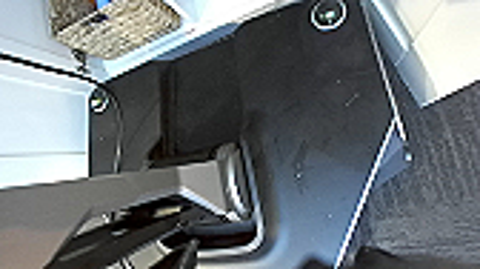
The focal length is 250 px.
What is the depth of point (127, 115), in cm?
57.9
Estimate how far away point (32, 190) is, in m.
0.160
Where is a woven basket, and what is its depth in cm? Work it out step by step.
Location: (118, 27)
Endpoints: (52, 30), (172, 30)
Apparent size = 172 - 52 = 120 px
Physical size ≈ 34.8 cm
Depth = focal length · physical size / apparent size = 250 · 34.8 / 120 = 72.5 cm
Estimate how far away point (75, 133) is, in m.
0.716
